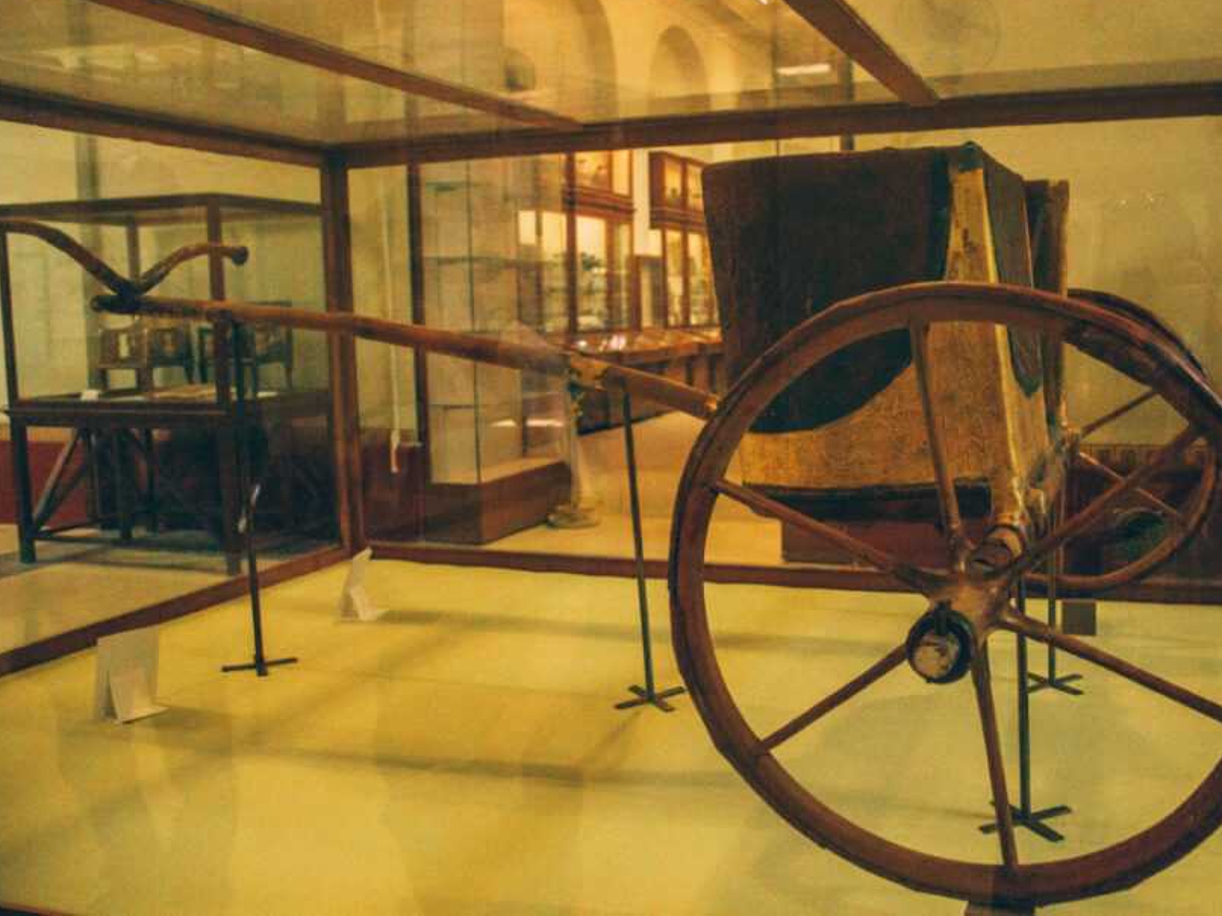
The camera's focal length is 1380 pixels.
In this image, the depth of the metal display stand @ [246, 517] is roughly four hundred sixty-two centimetres.
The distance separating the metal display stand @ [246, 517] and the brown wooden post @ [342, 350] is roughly sixty-seven centimetres.
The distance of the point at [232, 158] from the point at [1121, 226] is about two hundred eighty-six centimetres.
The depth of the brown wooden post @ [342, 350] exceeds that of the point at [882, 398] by one hundred fifty-seven centimetres.
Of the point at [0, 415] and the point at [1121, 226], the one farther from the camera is the point at [1121, 226].
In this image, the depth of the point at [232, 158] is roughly four hundred fifteen centimetres.
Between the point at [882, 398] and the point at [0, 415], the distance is two hundred twenty-six centimetres.
